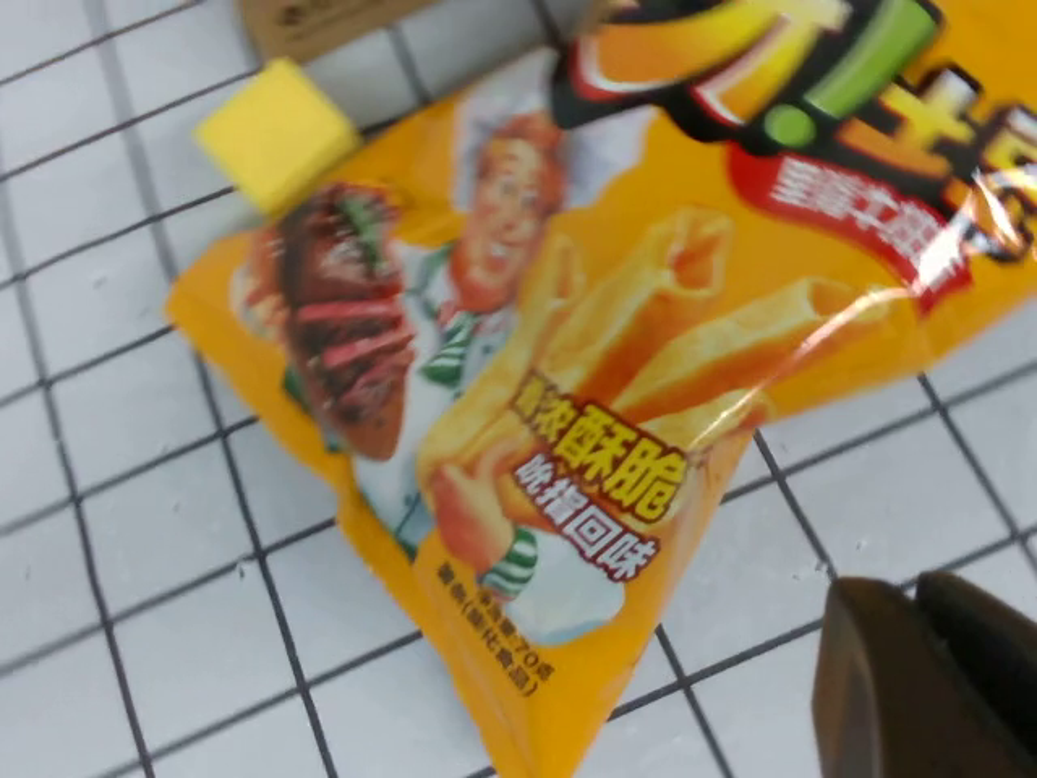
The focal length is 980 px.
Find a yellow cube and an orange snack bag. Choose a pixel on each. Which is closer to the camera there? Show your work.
Yellow cube: at (279, 133), depth ~ 29.5 cm
Orange snack bag: at (704, 222), depth ~ 21.0 cm
Compare the depths: 21.0 < 29.5
Closer to the camera: orange snack bag
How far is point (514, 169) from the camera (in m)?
0.236
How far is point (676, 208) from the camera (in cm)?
21.1
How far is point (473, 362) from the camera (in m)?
0.231
